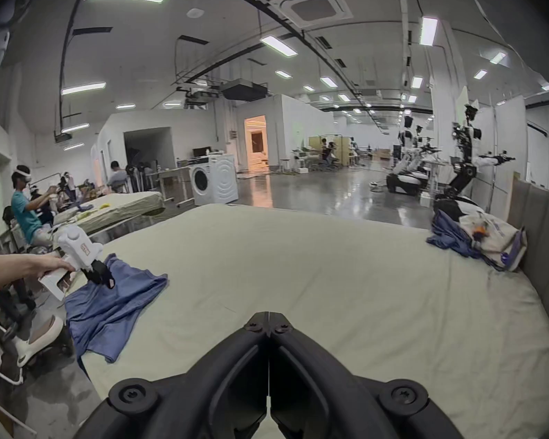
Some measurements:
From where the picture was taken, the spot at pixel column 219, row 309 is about 44 centimeters away.
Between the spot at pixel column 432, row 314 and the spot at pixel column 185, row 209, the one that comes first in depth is the spot at pixel column 432, row 314.
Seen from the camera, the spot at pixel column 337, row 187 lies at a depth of 419 centimeters.
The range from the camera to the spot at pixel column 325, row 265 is 60 centimeters.
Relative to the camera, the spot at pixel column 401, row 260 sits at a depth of 58 centimeters.
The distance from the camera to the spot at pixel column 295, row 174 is 618 centimeters.
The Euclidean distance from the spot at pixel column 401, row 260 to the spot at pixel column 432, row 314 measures 27 centimeters.
